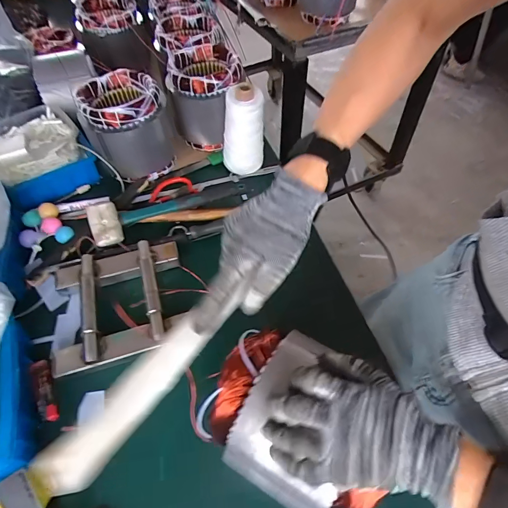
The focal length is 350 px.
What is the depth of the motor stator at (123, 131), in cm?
66.8
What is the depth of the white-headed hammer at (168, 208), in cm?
62.0
